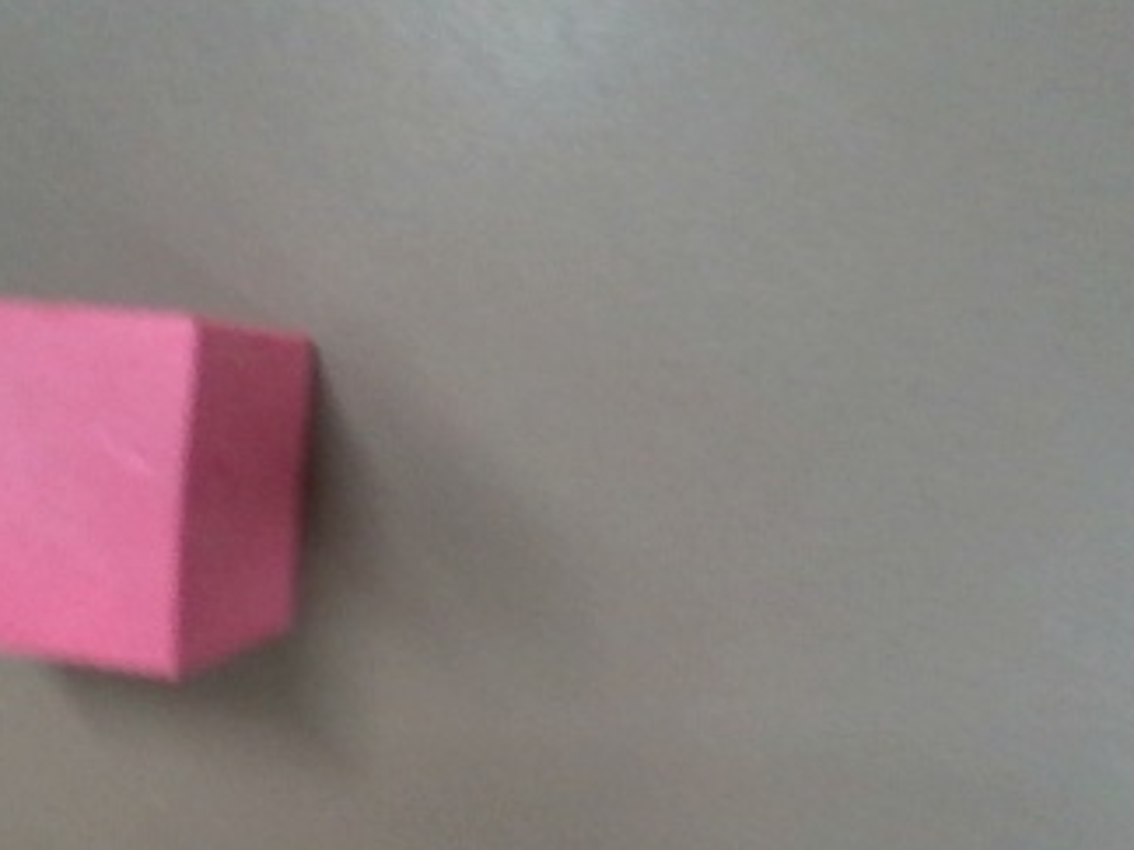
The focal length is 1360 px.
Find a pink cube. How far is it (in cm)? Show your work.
Pixel: (85, 470)
Endpoints: (65, 658), (96, 309)
Size in the image = sqrt((96 - 65)**2 + (658 - 309)**2) = 350 px
Real size ~ 5.9 cm
Distance = focal length * real size / size in the image = 1360 * 5.9 / 350 = 22.9 cm
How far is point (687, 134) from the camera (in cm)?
25.6
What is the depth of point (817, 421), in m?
0.257
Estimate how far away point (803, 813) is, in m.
0.265
